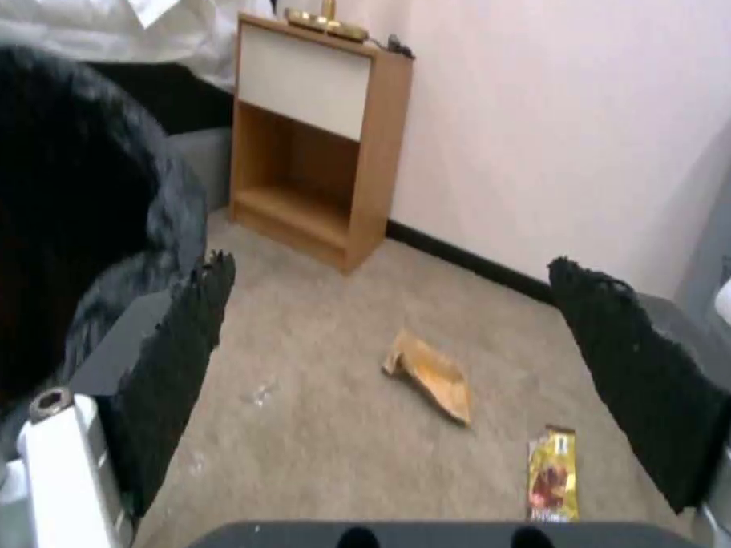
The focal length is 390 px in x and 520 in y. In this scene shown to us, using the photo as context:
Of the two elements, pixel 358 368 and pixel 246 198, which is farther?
pixel 246 198

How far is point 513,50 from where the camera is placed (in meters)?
1.088

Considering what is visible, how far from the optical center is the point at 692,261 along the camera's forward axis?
1.018 m

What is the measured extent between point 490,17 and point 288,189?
0.711 meters

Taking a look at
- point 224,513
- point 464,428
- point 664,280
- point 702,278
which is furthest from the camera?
point 664,280

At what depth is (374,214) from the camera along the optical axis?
1163 mm

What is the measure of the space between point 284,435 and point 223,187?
0.748 meters

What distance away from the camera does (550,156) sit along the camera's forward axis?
43.73 inches

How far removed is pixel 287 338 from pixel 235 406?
0.186 metres

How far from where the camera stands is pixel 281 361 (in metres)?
0.751

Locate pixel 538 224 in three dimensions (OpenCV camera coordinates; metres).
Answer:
(0.514, -0.110, 1.161)

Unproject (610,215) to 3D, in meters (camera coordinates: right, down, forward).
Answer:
(0.683, -0.122, 1.086)

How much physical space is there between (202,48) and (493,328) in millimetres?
893

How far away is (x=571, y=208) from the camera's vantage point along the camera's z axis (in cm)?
111.9

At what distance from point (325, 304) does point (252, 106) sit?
501 millimetres

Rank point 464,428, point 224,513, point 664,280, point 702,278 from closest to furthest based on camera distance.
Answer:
point 224,513 < point 464,428 < point 702,278 < point 664,280

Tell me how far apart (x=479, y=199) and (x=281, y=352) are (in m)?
0.739

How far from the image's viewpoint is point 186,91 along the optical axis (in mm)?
1001

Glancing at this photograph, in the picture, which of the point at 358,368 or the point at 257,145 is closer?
the point at 358,368

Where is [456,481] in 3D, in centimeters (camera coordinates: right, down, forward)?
(14.6, 25.1, 63.0)

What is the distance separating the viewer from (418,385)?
786 millimetres

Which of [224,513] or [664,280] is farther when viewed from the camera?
[664,280]

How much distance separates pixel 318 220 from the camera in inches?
44.54
